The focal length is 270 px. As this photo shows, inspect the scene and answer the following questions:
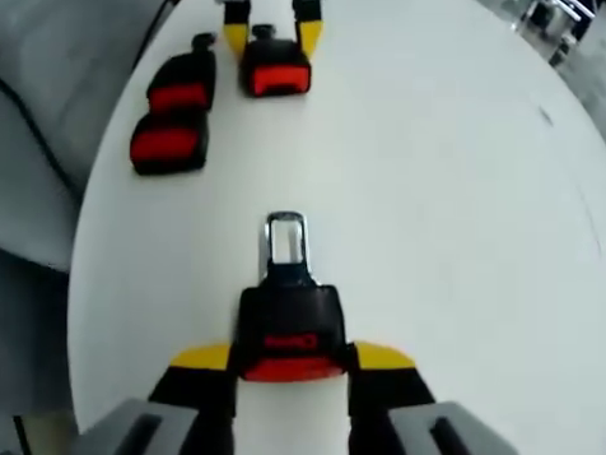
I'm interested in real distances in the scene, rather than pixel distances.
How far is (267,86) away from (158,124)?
0.09 meters

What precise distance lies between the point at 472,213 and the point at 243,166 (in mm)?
177

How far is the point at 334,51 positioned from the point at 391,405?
1.013ft

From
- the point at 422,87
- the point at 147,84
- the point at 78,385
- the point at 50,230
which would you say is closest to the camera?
the point at 78,385

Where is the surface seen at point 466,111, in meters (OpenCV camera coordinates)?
(0.185, -0.127, 0.240)

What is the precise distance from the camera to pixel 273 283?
13.3 cm

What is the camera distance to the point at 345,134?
19.6cm

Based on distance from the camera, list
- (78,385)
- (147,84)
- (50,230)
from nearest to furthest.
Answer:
(78,385)
(50,230)
(147,84)

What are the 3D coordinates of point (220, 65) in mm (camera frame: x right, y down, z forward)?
(-78, -160, 222)

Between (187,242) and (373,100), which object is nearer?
(187,242)

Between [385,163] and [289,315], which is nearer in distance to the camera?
[289,315]

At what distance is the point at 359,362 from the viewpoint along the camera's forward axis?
3.50 inches

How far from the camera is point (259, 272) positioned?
14.8cm

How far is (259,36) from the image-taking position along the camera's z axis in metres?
0.25

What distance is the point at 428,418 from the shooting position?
2.08 inches

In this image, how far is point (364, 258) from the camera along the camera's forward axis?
15.8 cm

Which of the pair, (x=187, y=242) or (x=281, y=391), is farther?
(x=187, y=242)

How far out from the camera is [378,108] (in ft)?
0.70

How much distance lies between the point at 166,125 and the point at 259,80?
0.08 meters

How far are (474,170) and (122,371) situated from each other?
303 mm

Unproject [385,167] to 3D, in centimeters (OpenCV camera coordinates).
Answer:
(6.1, -4.3, 18.8)

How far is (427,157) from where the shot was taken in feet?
0.65

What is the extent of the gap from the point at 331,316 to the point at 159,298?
0.10m
